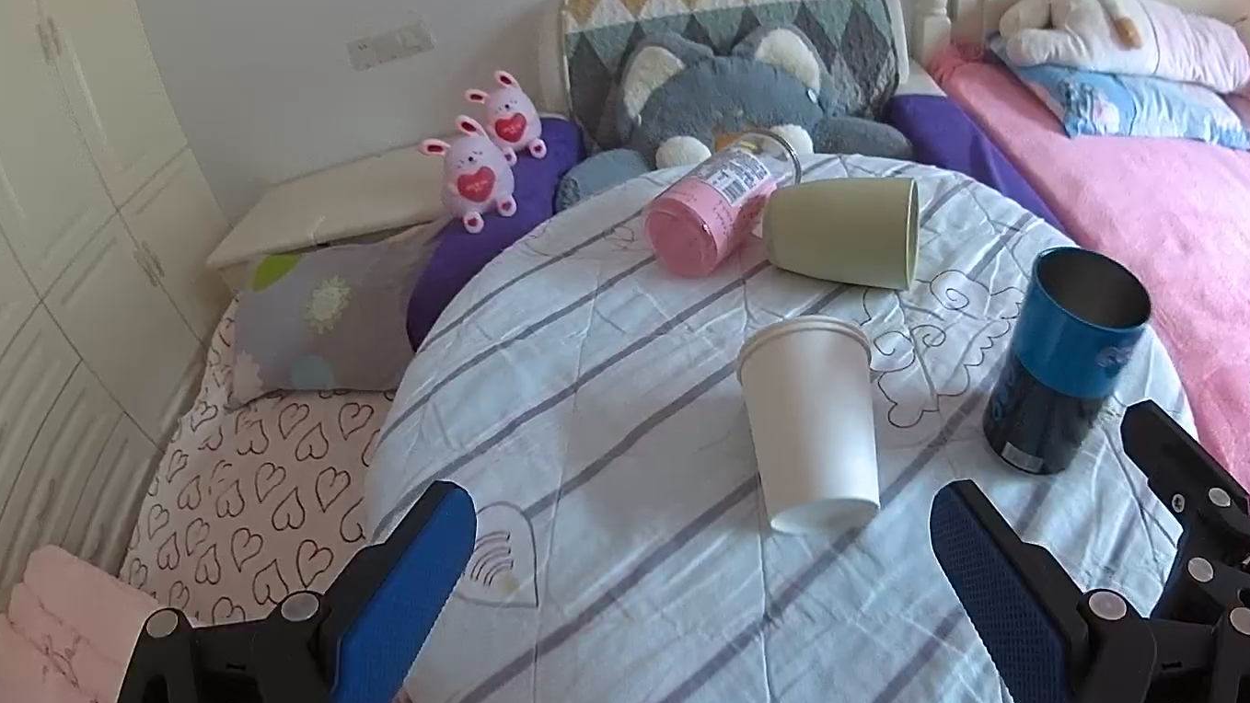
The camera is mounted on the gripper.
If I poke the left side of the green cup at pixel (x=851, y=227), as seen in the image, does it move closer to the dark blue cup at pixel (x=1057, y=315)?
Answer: yes
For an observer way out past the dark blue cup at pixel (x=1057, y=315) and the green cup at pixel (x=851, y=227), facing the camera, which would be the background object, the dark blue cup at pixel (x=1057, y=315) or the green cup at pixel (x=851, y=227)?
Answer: the dark blue cup
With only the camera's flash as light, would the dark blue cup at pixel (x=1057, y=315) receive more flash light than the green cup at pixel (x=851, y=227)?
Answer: yes
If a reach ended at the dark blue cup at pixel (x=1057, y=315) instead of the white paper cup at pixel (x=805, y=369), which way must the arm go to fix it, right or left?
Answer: left
